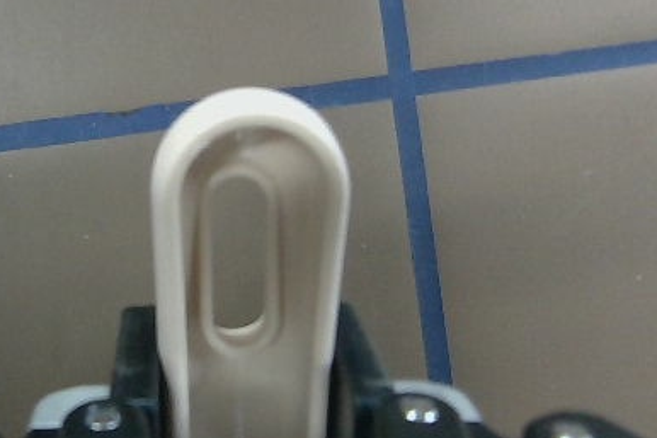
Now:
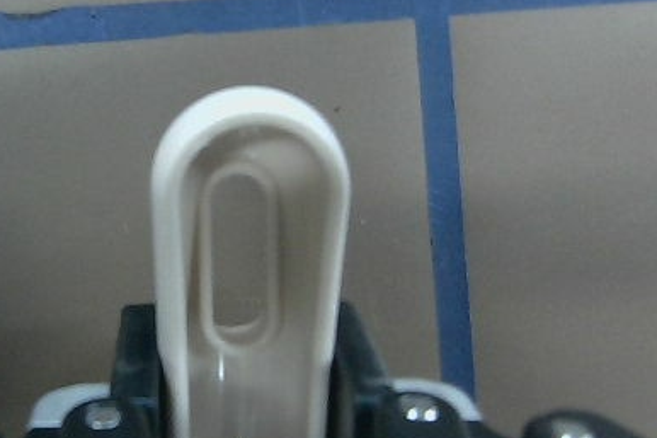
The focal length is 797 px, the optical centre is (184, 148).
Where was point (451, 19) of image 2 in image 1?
[418, 98]
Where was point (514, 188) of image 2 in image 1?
[470, 215]
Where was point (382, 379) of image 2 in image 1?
on the gripper
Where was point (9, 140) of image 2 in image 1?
[112, 202]
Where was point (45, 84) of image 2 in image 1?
[135, 161]
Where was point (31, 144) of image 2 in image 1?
[128, 204]
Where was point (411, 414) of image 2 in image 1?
on the gripper
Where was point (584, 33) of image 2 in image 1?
[512, 102]
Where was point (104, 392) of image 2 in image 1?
on the gripper
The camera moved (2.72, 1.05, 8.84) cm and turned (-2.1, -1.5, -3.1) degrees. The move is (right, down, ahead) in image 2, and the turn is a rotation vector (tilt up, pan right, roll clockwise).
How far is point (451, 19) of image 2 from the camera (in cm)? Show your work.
Match in image 1: (418, 98)
Lens distortion: small
Without the rotation = (418, 98) rotated by (2.1, 1.5, 3.1) degrees = (445, 82)
Disparity in y = 82 - 19 = 63 px
Pixels from centre = 82 - 148 = -66 px
Depth = (focal length * move down - pixels from centre * move ahead) / disparity = (797 * 1.05 - (-66) * 8.84) / 63 = (836.85 - (-583.44)) / 63 = 1420.29 / 63 = 22.5 cm
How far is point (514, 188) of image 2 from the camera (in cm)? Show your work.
Match in image 1: (470, 215)
Lens distortion: small
Without the rotation = (470, 215) rotated by (2.1, 1.5, 3.1) degrees = (490, 202)
Disparity in x = 490 - 514 = -24 px
Pixels from centre = 490 - 184 = 306 px
Depth = (focal length * move right - pixels from centre * move ahead) / disparity = (797 * 2.72 - 306 * 8.84) / (-24) = (2167.84 - 2705.04) / (-24) = -537.2 / (-24) = 22.4 cm
